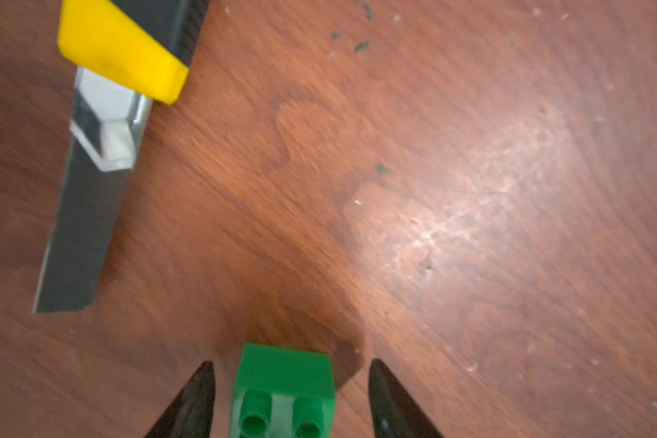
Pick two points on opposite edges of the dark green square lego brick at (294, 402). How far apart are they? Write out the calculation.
Real size ~ 3.2 cm
Opposite edges: (233, 396), (335, 407)
Apparent size = sqrt((335 - 233)**2 + (407 - 396)**2) = 103 px
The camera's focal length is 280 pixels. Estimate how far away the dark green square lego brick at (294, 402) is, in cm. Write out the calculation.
Depth = focal length * real size / apparent size = 280 * 3.2 / 103 = 8.7 cm
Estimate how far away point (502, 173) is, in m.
0.089
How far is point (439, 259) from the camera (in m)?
0.096
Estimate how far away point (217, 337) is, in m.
0.103
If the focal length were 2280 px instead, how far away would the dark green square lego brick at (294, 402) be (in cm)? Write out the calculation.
Depth = focal length * real size / apparent size = 2280 * 3.2 / 103 = 70.8 cm
